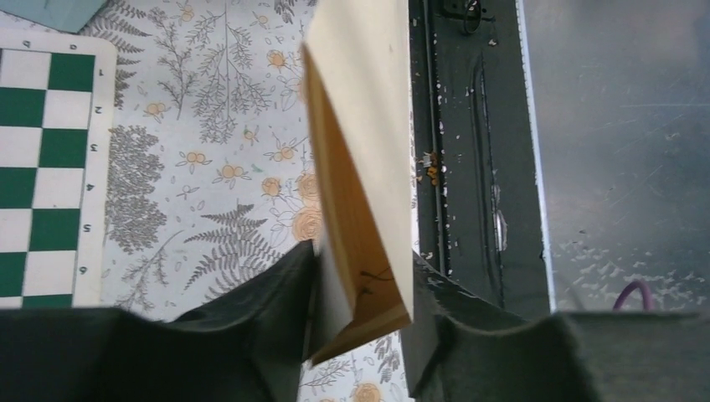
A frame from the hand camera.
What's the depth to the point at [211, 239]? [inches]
Roughly 13.4 in from the viewpoint.
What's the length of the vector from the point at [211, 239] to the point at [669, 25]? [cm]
I get 68.5 cm.
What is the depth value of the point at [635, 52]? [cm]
It's 49.6 cm away.
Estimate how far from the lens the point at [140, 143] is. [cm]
That's 34.0 cm.
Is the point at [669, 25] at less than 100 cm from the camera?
Yes.
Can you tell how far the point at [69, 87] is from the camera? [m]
Somewhere near 0.333 m.
